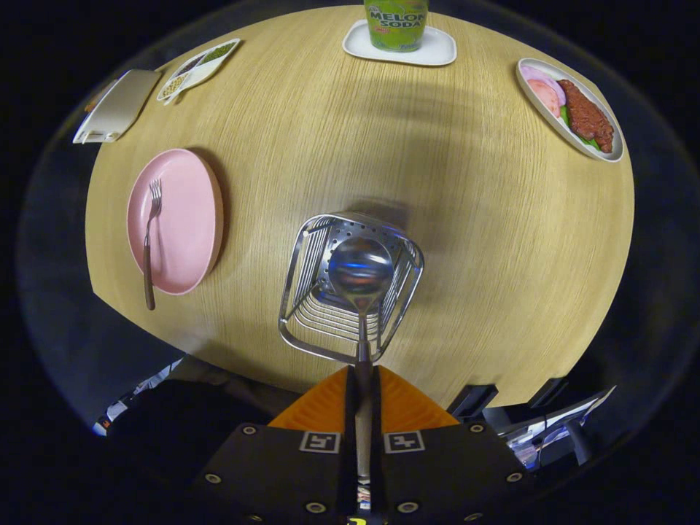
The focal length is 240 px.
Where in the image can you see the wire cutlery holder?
[308,292]

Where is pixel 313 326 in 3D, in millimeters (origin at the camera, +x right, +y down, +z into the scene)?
(-43, 86, 271)

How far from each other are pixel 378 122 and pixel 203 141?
8.69 inches

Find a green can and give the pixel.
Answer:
(395, 23)

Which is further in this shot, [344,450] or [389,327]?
[389,327]

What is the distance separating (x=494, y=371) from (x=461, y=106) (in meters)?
0.380

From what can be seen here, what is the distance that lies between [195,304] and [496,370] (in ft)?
1.471

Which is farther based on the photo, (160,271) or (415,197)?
(160,271)

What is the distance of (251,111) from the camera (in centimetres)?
20.7

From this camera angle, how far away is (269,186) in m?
0.232

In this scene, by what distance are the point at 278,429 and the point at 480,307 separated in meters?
0.241

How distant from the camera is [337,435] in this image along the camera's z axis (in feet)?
0.203

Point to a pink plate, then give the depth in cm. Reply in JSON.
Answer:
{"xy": [184, 219], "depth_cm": 25.2}

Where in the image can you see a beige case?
(117, 106)

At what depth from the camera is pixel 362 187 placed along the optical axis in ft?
0.711

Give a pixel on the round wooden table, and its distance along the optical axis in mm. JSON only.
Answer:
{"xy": [475, 219], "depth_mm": 206}

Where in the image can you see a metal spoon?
(360,271)

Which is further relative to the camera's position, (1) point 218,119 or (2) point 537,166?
(1) point 218,119

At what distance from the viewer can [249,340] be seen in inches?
11.79

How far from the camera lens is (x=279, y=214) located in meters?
0.239

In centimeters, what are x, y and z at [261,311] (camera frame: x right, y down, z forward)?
(-11.2, 6.9, 28.0)

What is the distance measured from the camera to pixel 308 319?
0.865 feet

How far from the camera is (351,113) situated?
19.5 centimetres
